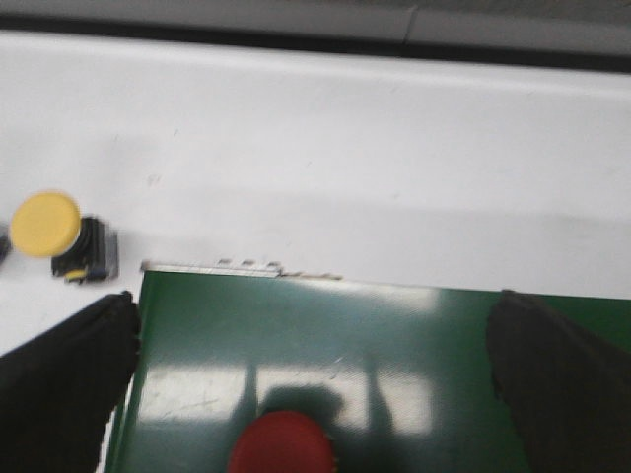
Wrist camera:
distance camera the yellow button at 46,221
Say it as you would aloud. Answer: Twenty-seven centimetres
How wide should I open the fingers to get around the yellow button at 46,221? Say it as you would aloud. Answer: Four centimetres
